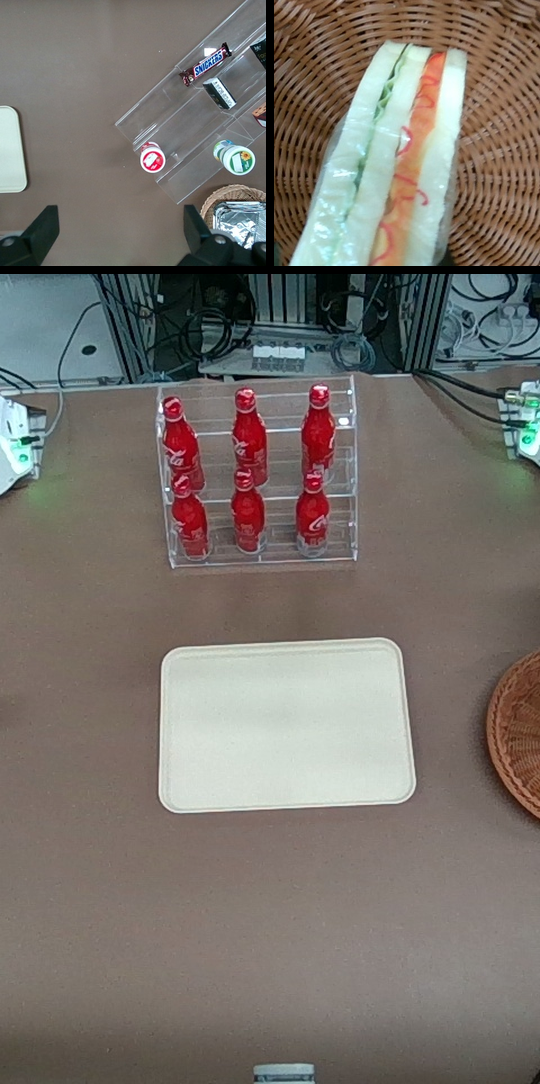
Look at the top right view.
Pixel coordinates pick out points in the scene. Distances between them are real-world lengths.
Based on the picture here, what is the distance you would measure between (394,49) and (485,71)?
0.185ft

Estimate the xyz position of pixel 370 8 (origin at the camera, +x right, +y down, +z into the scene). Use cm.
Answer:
(-2.1, -7.2, 19.9)

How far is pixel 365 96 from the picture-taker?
6.34 inches

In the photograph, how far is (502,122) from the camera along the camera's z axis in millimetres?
207

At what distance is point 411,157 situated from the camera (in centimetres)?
14.4

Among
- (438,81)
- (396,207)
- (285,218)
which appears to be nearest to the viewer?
(396,207)

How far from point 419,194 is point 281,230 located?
127 millimetres

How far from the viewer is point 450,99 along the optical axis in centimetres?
16.3

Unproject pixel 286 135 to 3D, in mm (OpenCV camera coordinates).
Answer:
(-76, 2, 210)

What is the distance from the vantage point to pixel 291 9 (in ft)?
0.609

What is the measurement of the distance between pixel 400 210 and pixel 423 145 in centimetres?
3.1

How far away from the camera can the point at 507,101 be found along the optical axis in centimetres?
20.6

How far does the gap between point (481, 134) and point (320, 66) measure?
0.342 feet

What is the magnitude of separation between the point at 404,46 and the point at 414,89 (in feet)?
0.106

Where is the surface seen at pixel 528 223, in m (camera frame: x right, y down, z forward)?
(0.076, 0.057, 0.217)

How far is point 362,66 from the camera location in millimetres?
201

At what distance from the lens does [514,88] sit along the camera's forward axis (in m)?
0.204

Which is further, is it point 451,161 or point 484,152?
point 484,152

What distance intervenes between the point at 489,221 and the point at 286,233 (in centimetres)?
13.2

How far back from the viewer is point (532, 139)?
0.683ft

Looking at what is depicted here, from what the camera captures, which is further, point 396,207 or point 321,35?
point 321,35

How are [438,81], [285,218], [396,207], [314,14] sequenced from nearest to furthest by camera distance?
[396,207] < [438,81] < [314,14] < [285,218]

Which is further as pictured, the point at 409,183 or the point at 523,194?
the point at 523,194
